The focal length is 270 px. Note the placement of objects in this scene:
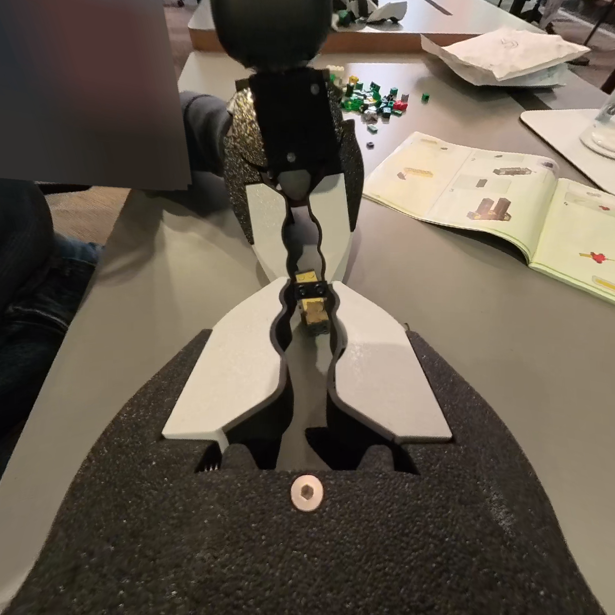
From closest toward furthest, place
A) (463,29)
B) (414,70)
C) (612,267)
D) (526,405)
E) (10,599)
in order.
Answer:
(10,599) < (526,405) < (612,267) < (414,70) < (463,29)

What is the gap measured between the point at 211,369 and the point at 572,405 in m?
0.240

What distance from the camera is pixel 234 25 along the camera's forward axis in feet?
0.319

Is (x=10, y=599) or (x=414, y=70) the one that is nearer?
(x=10, y=599)

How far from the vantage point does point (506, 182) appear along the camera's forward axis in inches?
11.83

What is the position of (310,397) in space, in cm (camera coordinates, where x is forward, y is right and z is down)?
(18.5, 0.2, 6.1)

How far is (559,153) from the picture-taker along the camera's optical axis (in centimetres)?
36.9

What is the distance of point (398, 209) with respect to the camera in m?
0.294

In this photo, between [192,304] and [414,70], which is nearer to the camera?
[192,304]

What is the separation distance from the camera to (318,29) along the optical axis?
0.331 feet

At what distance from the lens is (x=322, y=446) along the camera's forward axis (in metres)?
0.169

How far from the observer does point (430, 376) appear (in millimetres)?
78

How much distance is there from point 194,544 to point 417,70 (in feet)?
2.360

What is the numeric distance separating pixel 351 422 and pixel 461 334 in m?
0.182

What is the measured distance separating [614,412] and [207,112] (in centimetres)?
38.4

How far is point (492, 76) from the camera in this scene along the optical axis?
418 mm

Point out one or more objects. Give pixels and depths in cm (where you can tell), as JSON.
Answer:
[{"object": "instruction booklet", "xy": [507, 203], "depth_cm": 27.7}, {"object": "table", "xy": [426, 330]}]

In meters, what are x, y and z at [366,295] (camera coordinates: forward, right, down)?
(0.232, 0.049, -0.010)
